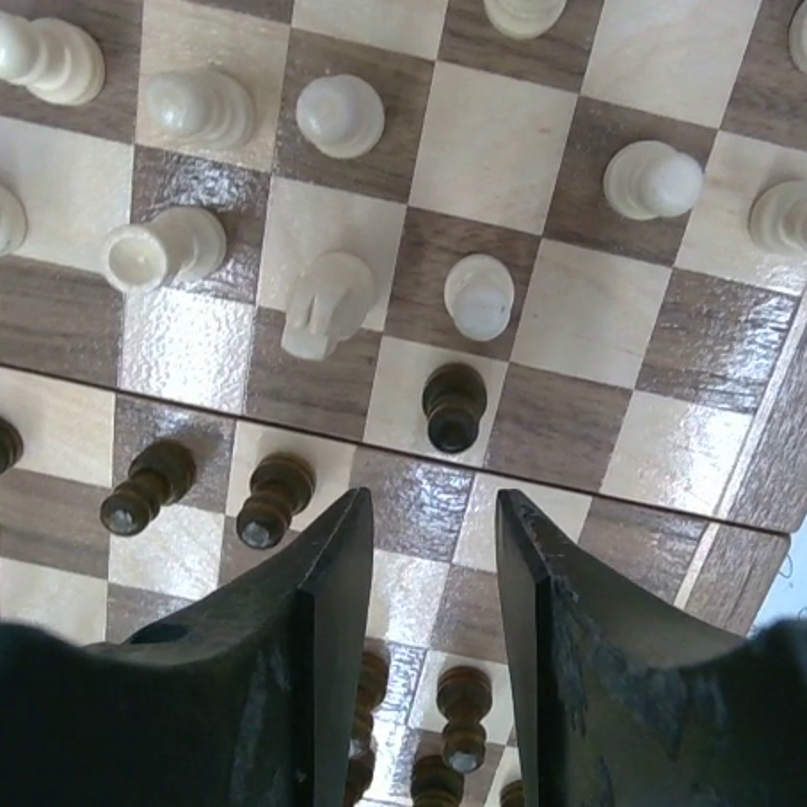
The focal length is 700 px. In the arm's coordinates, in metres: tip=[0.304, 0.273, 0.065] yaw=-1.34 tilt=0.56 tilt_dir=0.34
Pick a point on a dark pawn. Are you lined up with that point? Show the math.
Dark pawn: at (454, 406)
Going straight down, the gripper lands at: (438, 462)
Gap right in the image ≈ 0.005 m
Gap up in the image ≈ 0.022 m
Image right, in the arm's axes = (cos(yaw), sin(yaw)) = (cos(-1.34), sin(-1.34)) = (0.229, -0.973)
Image up, in the arm's axes = (-sin(yaw), cos(yaw)) = (0.973, 0.229)
Move = gap right * image right + gap up * image up = 0.005 * (0.229, -0.973) + 0.022 * (0.973, 0.229) = (0.023, 0.000) m
Target = tip + move = (0.304, 0.273) + (0.023, 0.000) = (0.327, 0.273) m
Length of the move = sqrt(0.023^2 + 0.000^2) = 0.023 m
Lined up (within 0.02 m)? 0.023 >= 0.02, so no
